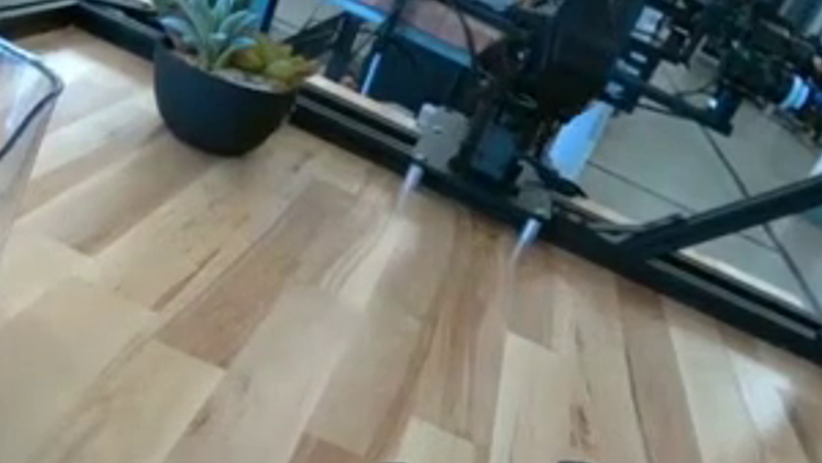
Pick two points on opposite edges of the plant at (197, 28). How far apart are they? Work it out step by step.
Physical span ≈ 5.8 cm
Opposite edges: (165, 28), (253, 28)
Span in pixels = 253 − 165 = 88 px
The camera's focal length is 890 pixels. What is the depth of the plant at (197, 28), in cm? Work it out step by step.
Depth = focal length × physical span ÷ span in pixels = 890 × 5.8 ÷ 88 = 58.7 cm
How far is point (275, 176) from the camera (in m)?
0.640
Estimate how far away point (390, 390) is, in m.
0.458
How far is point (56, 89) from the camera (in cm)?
32.7
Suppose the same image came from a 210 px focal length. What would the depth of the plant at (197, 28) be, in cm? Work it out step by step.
Depth = focal length × physical span ÷ span in pixels = 210 × 5.8 ÷ 88 = 13.8 cm
